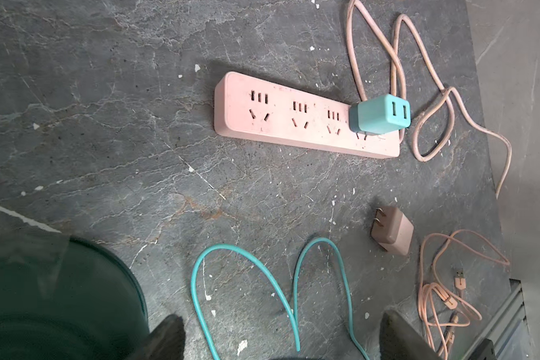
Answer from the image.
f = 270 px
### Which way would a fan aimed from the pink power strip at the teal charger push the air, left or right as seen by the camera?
right

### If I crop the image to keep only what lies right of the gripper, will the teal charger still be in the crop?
yes

